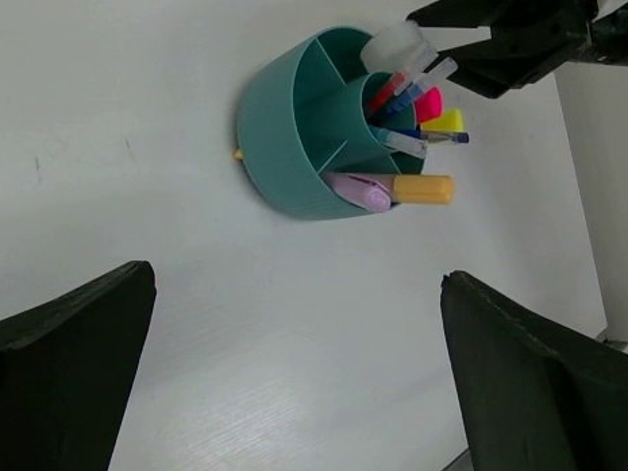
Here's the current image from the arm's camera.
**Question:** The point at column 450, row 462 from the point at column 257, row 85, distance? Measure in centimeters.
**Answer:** 44.7 centimetres.

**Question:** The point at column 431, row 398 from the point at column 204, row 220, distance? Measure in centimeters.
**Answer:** 32.2 centimetres.

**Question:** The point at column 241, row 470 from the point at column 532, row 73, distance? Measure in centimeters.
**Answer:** 37.8 centimetres.

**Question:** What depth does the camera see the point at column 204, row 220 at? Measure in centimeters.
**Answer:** 42.0 centimetres.

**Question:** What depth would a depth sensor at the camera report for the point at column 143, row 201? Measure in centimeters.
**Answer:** 38.9 centimetres.

